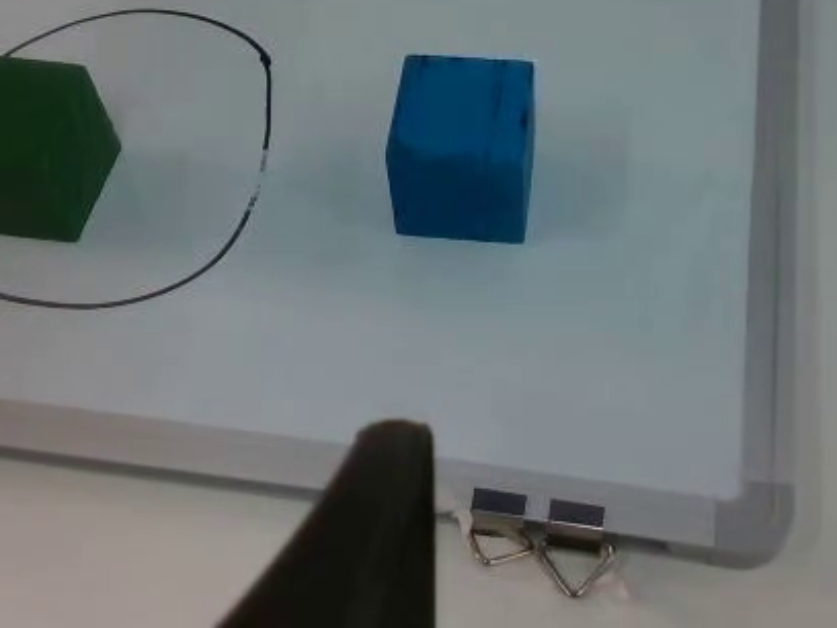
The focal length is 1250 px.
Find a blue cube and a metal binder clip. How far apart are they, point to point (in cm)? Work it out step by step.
Blue cube: at (460, 144), depth ≈ 43.0 cm
Metal binder clip: at (497, 509), depth ≈ 39.4 cm
Difference in the image plane ≈ 11.6 cm
Depth difference = 43.0 − 39.4 = 3.6 cm
Total distance = √(difference in the image plane² + depth difference²) = √(11.6² + 3.6²) = 12.1 cm
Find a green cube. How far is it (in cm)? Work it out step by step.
Position in the image: (13, 146)
Opposite edges: (3, 232), (23, 61)
Size in the image = √((23 − 3)² + (232 − 61)²) = 172 px
Actual size ≈ 6.4 cm
Depth = focal length × actual size ÷ size in the image = 1250 × 6.4 ÷ 172 = 46.5 cm
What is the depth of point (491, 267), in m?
0.460
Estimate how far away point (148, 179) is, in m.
0.491
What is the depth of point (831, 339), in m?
0.442
